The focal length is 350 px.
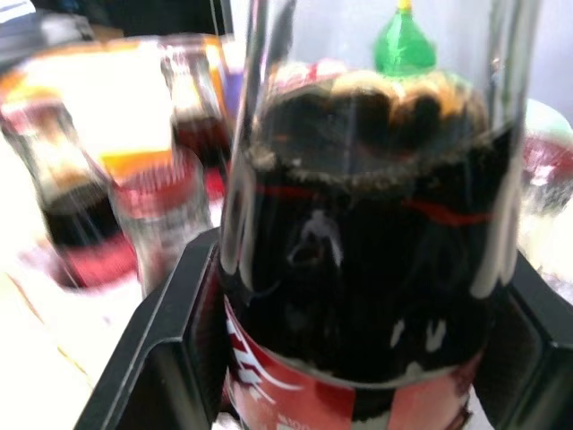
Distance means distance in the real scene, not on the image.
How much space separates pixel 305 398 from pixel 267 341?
0.012m

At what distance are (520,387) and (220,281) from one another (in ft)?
0.184

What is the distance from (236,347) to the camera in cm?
6.4

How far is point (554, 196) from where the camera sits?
0.406 feet

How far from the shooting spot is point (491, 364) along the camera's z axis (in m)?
0.067

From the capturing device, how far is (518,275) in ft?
0.219

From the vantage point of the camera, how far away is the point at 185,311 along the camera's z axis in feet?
0.197

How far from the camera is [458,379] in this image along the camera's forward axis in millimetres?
60

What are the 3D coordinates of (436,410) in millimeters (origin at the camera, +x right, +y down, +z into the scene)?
(27, 34, 61)

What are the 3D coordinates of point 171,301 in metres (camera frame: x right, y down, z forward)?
(-0.020, 0.015, 0.062)

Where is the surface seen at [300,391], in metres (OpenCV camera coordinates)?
(0.003, 0.029, 0.058)

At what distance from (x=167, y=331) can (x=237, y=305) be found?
0.012 meters

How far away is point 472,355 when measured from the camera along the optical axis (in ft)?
0.200

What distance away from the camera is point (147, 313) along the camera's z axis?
6.2cm

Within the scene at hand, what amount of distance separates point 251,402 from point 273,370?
0.040ft

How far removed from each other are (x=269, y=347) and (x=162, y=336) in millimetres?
18

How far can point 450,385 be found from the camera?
0.196 ft
